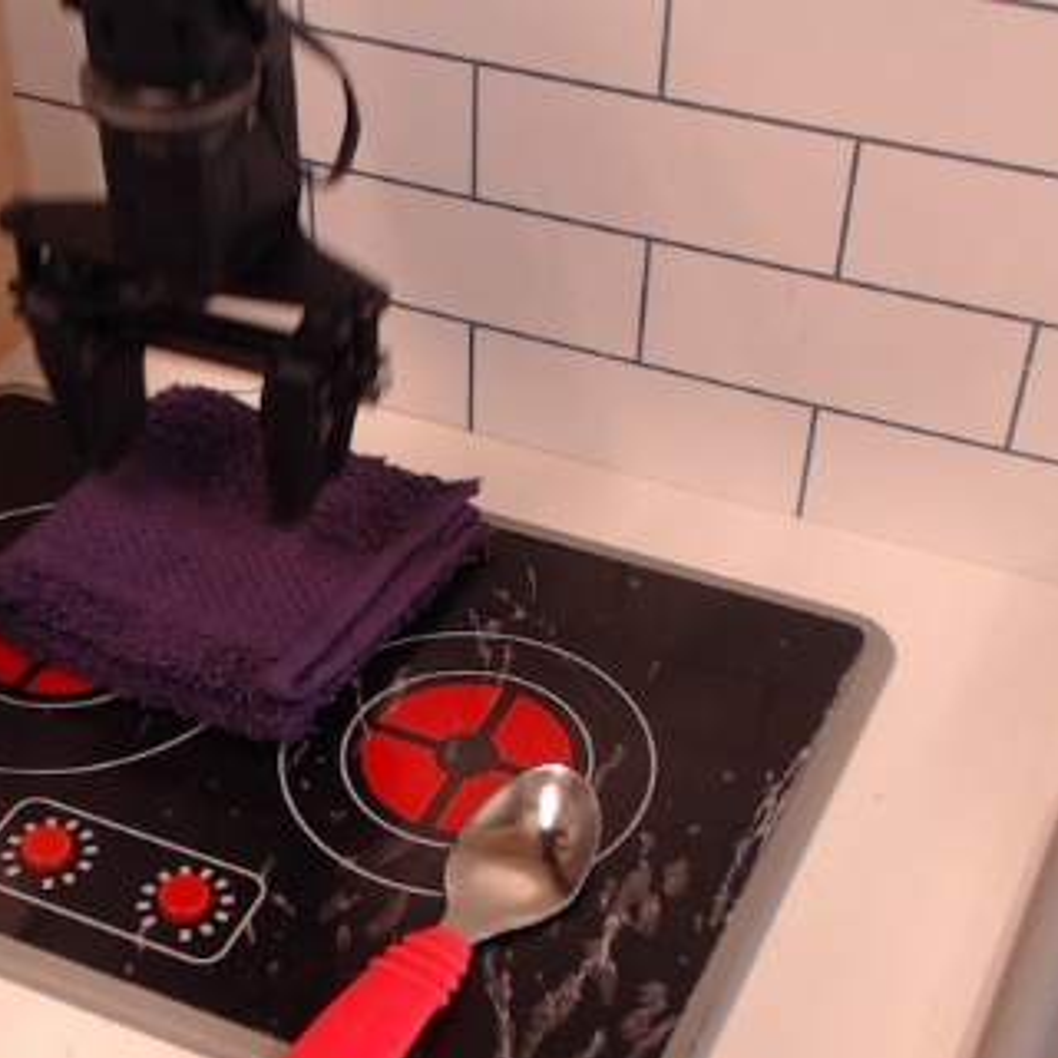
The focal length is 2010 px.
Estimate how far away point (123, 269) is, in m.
0.481
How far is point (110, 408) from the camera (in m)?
0.526
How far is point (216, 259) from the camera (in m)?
0.469
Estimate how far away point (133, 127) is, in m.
0.440
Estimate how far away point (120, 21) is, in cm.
43.2
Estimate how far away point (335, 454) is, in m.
0.521
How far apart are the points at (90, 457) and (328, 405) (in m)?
0.075
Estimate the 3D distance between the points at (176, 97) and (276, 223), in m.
0.054
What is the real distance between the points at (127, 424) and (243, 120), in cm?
10.2
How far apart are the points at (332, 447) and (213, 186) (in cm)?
8.4
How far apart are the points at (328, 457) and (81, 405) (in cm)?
6.5
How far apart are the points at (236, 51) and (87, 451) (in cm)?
11.7
